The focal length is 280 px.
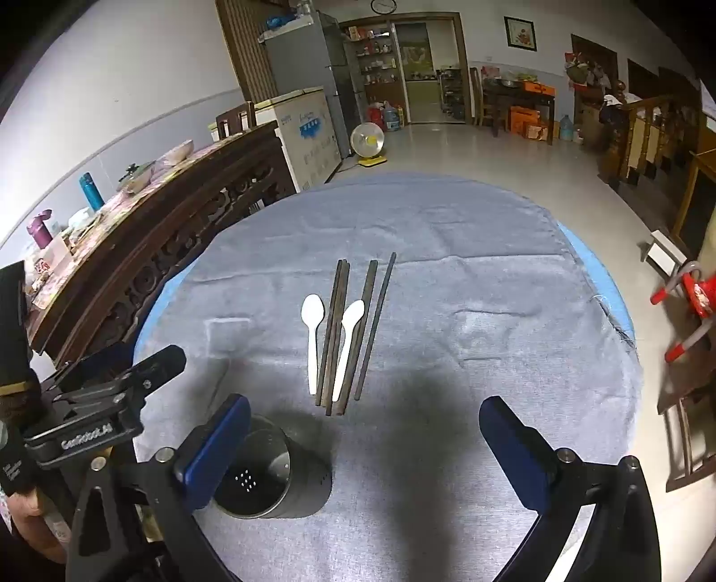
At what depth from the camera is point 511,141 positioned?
103.43 inches

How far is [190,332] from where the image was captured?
403 mm

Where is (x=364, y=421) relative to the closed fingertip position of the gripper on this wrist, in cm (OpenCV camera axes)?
(0.1, 7.2, 14.0)

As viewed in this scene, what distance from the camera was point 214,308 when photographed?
0.43 meters

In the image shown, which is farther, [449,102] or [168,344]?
[449,102]

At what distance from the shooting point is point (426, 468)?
0.23m

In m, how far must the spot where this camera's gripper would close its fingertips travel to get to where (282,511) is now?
0.12

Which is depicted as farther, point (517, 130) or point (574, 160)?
point (517, 130)

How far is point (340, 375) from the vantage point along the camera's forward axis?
1.016 ft

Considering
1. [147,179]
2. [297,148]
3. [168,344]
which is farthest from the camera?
[297,148]

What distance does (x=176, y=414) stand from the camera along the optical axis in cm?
30.5

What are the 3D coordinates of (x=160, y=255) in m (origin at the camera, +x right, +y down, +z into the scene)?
(-0.460, -0.137, 0.492)

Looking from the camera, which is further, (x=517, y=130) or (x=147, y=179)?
(x=517, y=130)

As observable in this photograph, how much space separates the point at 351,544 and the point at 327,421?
0.439 ft

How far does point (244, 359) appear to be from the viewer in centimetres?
34.9

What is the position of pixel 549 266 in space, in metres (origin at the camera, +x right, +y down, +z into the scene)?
(0.295, -0.079, 0.357)

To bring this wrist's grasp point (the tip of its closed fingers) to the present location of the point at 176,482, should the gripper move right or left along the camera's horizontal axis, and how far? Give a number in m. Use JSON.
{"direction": "left", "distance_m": 0.054}

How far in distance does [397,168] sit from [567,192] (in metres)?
1.56

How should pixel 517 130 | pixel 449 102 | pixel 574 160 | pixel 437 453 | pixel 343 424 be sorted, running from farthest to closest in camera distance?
pixel 449 102 > pixel 517 130 > pixel 574 160 > pixel 343 424 > pixel 437 453

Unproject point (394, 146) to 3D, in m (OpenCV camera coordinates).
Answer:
(0.371, -2.003, 2.790)

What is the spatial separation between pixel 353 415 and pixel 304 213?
1.571ft

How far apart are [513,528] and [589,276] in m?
0.38

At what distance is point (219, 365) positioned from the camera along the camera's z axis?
34.8 cm

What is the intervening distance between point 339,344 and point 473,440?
19.2 cm

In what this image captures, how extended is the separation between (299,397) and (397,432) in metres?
0.12

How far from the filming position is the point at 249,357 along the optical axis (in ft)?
1.15

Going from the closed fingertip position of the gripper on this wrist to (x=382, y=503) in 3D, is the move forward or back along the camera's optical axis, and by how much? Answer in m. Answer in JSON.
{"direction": "forward", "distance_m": 0.082}
